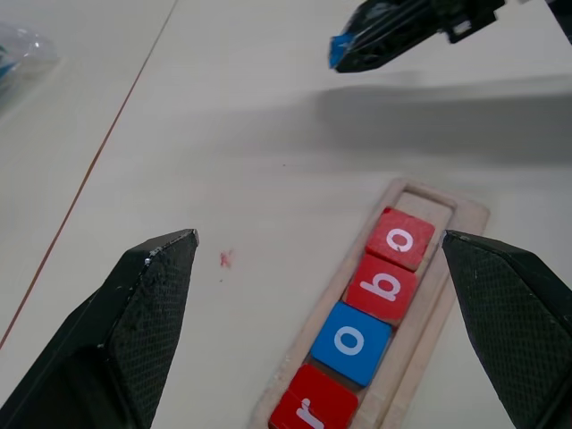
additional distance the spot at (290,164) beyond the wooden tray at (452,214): 38 mm
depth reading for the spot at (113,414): 61 mm
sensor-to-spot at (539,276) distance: 69 mm
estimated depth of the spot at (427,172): 229 mm
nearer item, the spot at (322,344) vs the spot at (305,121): the spot at (322,344)
